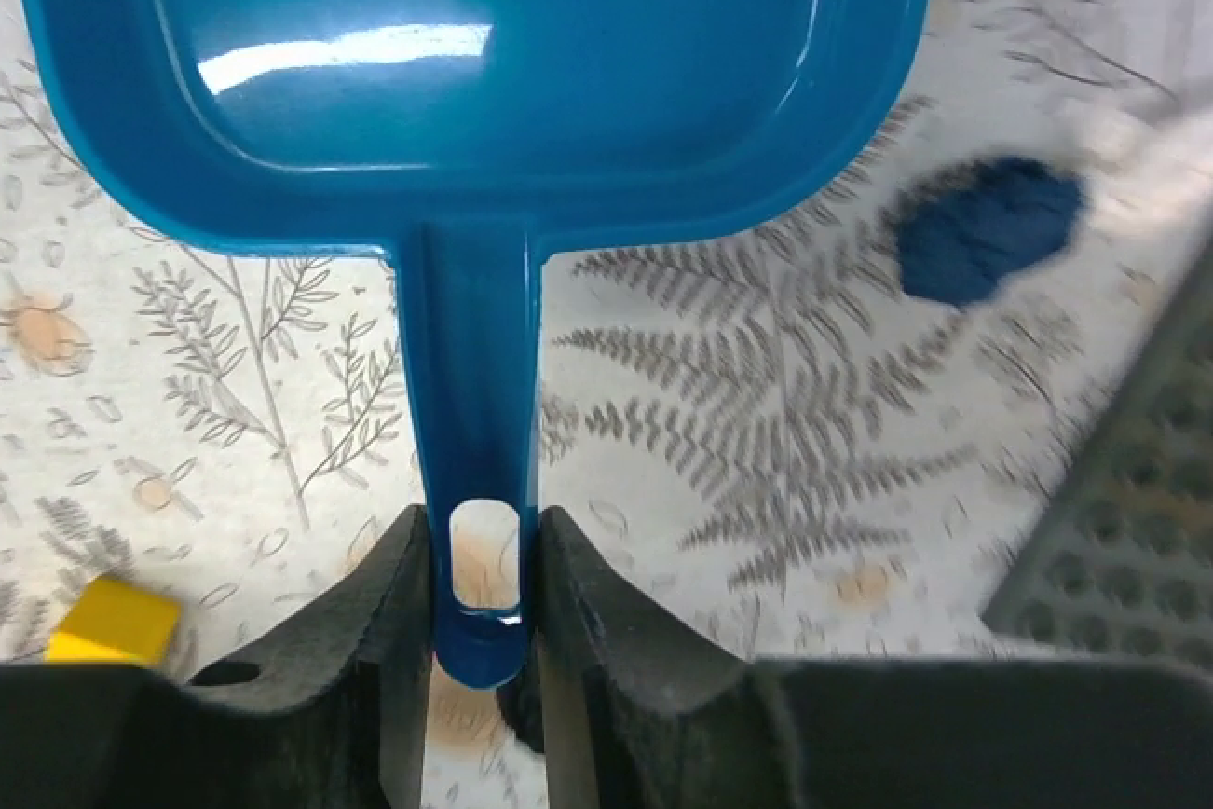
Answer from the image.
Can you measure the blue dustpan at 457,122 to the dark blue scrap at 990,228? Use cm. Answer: 10.7 cm
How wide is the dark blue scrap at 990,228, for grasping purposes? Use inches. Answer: 0.8 in
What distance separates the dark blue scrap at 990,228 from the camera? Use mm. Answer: 155 mm
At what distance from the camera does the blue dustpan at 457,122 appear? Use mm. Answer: 126 mm
